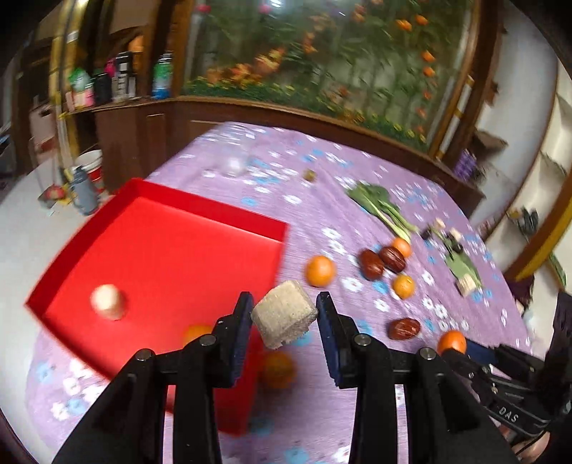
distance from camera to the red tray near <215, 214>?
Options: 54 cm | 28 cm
28 cm
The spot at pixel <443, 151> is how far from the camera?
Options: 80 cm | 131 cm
131 cm
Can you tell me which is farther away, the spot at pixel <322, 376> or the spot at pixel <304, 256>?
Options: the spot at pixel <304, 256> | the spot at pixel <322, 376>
the spot at pixel <304, 256>
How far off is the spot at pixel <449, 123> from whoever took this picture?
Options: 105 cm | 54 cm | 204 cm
105 cm
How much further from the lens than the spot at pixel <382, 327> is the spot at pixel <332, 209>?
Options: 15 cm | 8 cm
15 cm
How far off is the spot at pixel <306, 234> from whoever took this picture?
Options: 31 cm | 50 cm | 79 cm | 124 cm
31 cm
